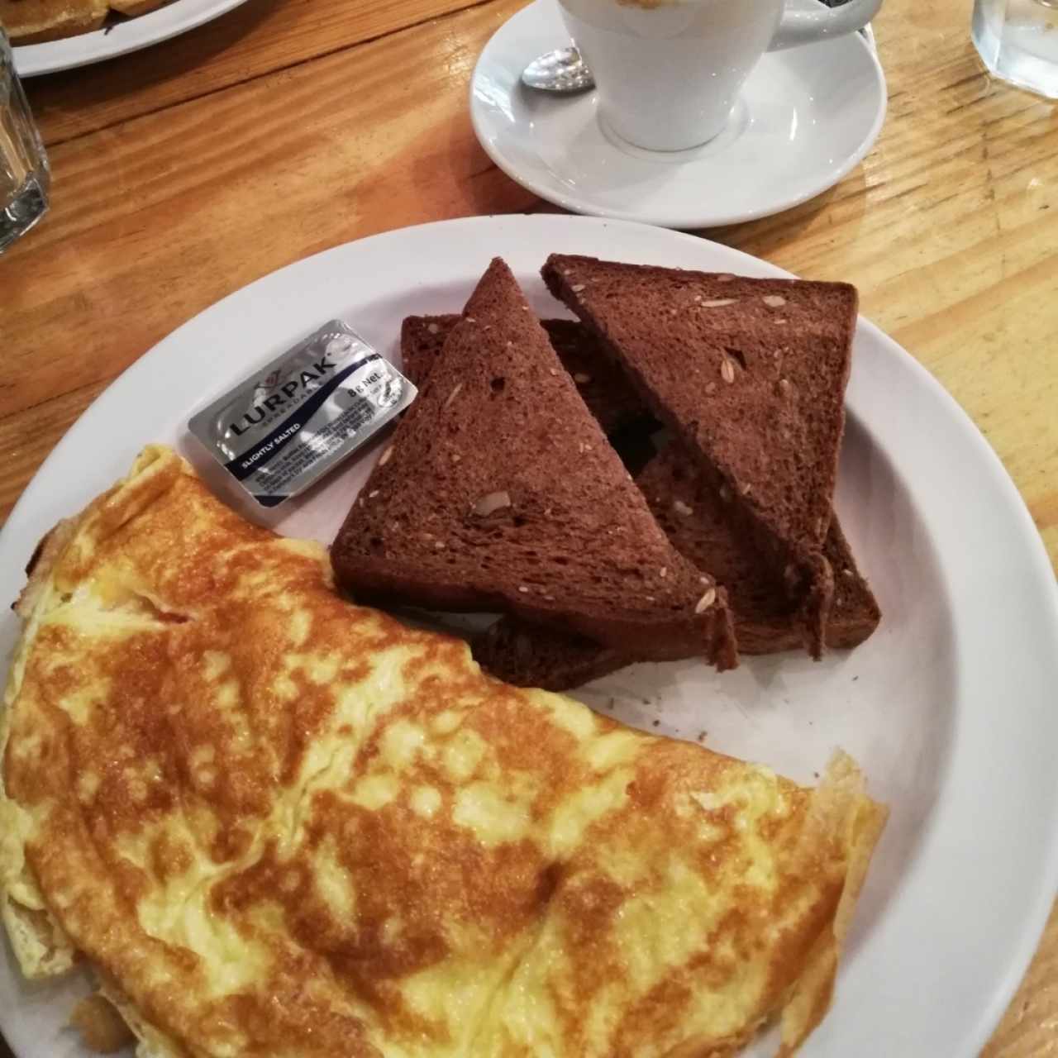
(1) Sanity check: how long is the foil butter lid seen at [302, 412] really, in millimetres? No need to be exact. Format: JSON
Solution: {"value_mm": 48}
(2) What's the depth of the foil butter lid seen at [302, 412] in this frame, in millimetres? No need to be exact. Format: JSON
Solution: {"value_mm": 362}
